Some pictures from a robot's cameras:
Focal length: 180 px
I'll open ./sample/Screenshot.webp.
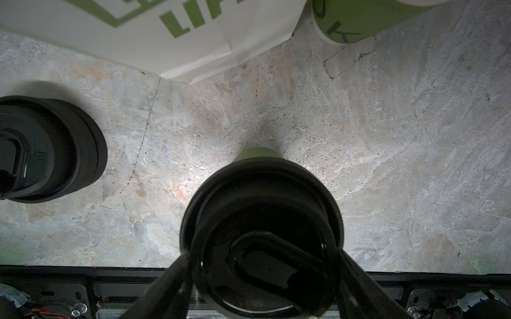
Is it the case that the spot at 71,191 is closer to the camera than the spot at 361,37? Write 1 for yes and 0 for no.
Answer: 0
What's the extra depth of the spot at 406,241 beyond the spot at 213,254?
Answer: Around 15.1 cm, I think.
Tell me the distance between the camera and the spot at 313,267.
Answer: It's about 8.1 cm away.
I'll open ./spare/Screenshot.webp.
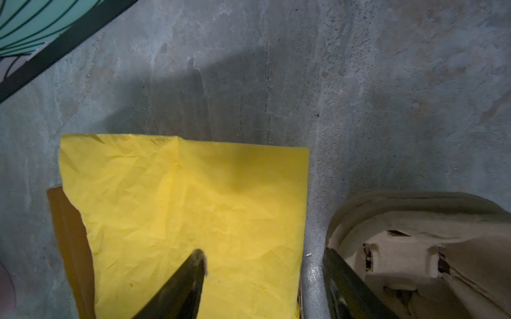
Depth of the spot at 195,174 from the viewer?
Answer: Approximately 12.4 cm.
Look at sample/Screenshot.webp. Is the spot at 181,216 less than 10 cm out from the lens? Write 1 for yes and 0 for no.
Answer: 0
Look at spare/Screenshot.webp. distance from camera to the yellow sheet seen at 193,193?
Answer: 13.1 cm.
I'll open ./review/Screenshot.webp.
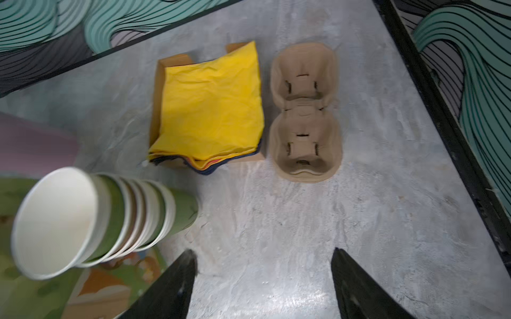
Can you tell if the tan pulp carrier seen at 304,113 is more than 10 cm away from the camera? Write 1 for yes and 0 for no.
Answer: 1
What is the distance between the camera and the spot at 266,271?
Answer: 30.8 cm, roughly.
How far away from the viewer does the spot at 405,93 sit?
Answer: 33.4 cm from the camera.
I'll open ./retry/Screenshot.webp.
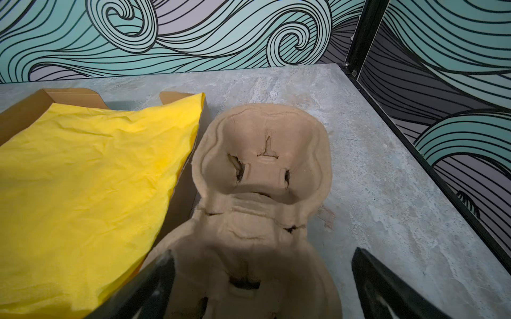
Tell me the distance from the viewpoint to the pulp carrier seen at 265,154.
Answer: 19.3 cm or so.
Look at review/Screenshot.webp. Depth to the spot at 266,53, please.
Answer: 40.1 cm from the camera.
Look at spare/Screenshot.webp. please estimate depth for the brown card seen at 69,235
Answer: That's 16.8 cm.
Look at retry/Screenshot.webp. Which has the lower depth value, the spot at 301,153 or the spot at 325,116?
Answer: The spot at 301,153 is nearer.
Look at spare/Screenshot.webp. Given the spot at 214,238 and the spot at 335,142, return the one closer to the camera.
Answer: The spot at 214,238, I think.
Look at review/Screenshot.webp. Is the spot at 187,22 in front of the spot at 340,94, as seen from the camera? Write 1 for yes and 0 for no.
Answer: 0
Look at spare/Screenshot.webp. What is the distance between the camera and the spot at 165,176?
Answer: It's about 13.7 cm away.
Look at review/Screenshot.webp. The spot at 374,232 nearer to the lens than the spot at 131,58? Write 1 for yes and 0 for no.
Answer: 1
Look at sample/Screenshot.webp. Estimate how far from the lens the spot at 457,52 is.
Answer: It's 18.5 cm away.
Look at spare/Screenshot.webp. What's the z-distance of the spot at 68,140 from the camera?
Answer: It's about 14.3 cm away.
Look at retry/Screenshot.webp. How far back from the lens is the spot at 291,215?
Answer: It's roughly 12.5 cm from the lens.
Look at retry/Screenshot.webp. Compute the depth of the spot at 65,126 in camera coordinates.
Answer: 19.4 cm or so.
